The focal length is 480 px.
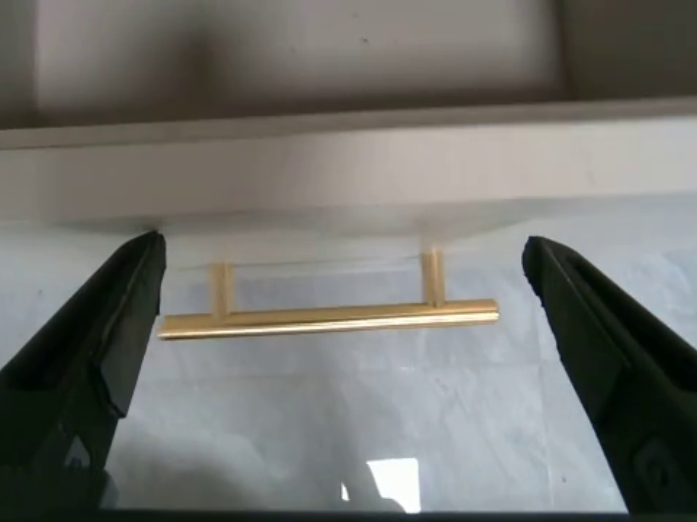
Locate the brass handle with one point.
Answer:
(330, 316)

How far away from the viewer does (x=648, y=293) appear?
2.135ft

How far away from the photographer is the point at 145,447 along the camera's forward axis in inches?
24.33

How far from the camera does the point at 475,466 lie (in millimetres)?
591

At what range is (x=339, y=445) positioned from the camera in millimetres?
593

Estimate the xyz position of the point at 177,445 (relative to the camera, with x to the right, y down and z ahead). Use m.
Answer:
(-0.228, 0.247, 0.615)

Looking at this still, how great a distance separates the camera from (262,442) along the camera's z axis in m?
0.60

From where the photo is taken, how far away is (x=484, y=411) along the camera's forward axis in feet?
1.87

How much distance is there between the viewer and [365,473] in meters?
0.60

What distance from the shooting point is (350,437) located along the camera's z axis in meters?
0.59
